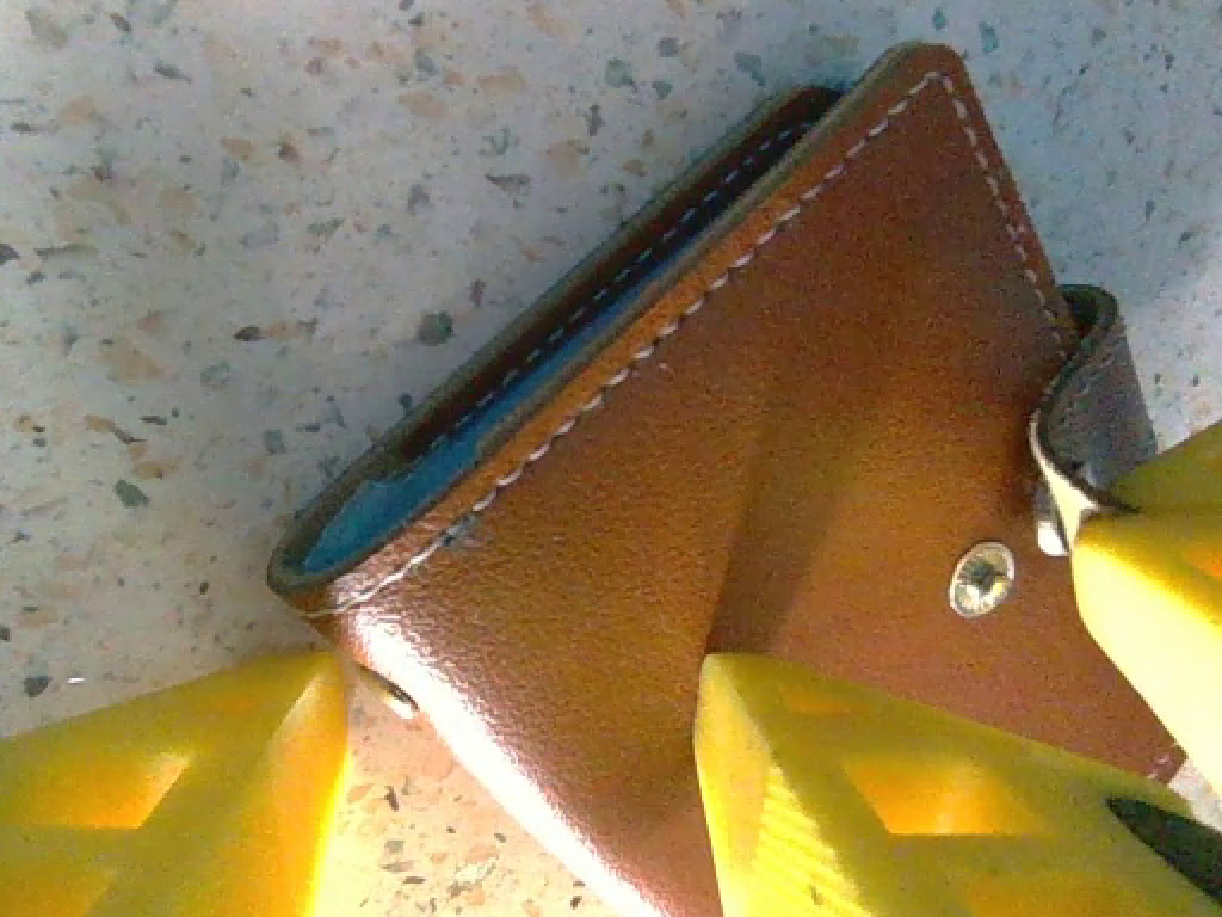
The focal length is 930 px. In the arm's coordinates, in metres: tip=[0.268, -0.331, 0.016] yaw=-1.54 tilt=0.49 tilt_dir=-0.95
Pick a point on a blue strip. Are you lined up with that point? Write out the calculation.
Blue strip: pixel (459, 459)
Spot straight below the gripper: (518, 696)
Error right in the picture ≈ -0.008 m
Error up in the picture ≈ 0.028 m
Picture right, in the arm's axes = (cos(yaw), sin(yaw)) = (cos(-1.54), sin(-1.54)) = (0.031, -1.000)
Picture up, in the arm's axes = (-sin(yaw), cos(yaw)) = (1.000, 0.031)
Move = error right × picture right + error up × picture up = -0.008 × (0.031, -1.000) + 0.028 × (1.000, 0.031) = (0.028, 0.009) m
Target = tip + move = (0.268, -0.331) + (0.028, 0.009) = (0.296, -0.322) m
Distance to move = √(0.028² + 0.009²) = 0.029 m
Lined up (within 0.02 m)? 0.029 ≥ 0.02, so no
